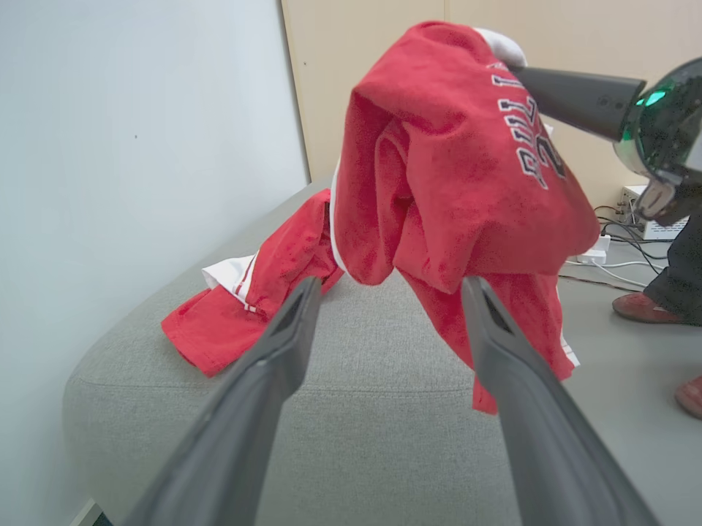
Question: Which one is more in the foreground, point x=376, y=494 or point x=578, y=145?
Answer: Point x=376, y=494.

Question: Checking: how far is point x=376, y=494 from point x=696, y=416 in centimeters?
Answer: 62.7 centimetres.

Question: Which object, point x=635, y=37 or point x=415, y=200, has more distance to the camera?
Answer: Point x=635, y=37.

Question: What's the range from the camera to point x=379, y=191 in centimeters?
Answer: 18.1 centimetres.

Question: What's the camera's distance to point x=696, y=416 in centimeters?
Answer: 53.7 centimetres.

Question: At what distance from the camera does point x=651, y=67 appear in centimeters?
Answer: 111.7 centimetres.

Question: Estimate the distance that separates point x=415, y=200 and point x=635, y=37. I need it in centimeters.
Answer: 150.4 centimetres.

